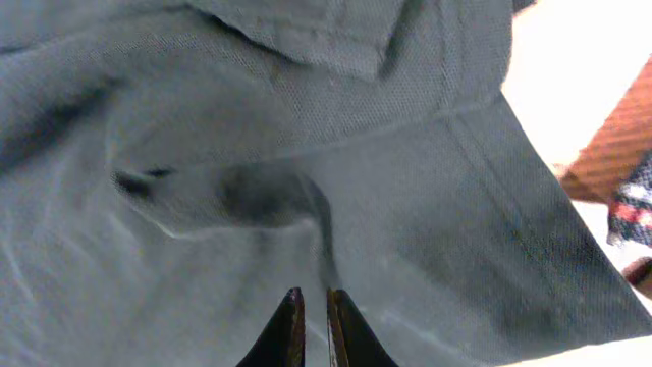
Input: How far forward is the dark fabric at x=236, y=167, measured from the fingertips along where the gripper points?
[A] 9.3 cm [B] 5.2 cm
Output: [B] 5.2 cm
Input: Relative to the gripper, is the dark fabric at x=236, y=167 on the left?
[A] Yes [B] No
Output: [A] Yes
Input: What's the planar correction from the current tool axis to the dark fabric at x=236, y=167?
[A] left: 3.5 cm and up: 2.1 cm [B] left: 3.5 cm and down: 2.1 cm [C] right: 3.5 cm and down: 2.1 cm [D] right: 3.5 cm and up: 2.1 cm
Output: [A] left: 3.5 cm and up: 2.1 cm
